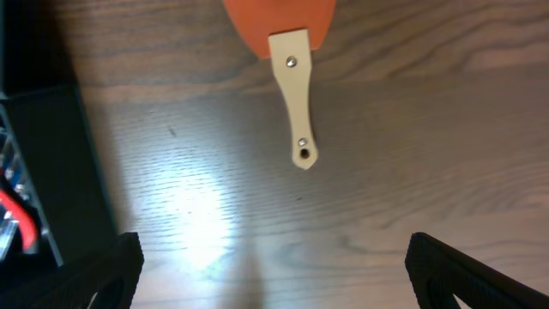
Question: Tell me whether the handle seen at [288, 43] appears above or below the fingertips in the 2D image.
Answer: above

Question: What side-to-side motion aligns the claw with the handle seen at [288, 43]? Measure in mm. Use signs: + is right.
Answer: +13

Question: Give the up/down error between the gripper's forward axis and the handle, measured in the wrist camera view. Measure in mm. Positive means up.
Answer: +58

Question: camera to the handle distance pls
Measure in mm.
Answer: 234

